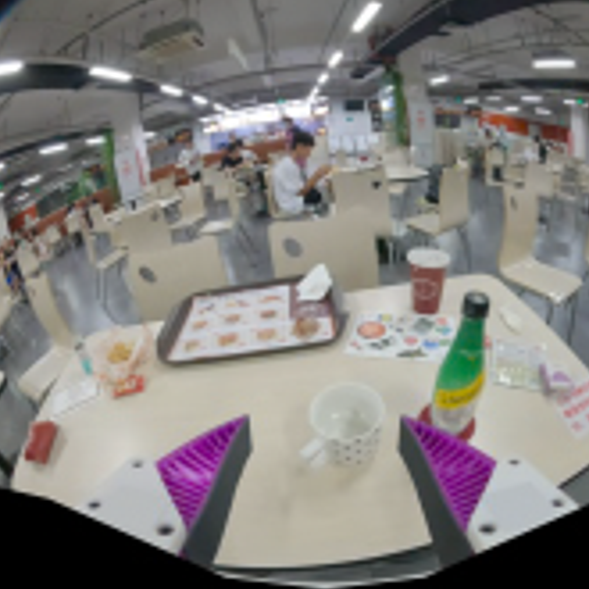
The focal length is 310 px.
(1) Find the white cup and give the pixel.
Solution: column 348, row 426
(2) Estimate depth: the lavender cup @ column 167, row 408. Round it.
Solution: not in frame
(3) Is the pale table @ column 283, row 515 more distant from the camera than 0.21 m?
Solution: yes
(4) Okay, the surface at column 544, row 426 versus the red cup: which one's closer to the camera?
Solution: the surface at column 544, row 426
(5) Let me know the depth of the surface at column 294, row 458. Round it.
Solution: 0.39 m
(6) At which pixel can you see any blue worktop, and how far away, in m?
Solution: not in view
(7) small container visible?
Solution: yes
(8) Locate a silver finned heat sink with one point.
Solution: no silver finned heat sink in view
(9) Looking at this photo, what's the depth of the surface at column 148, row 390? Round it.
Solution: 0.55 m
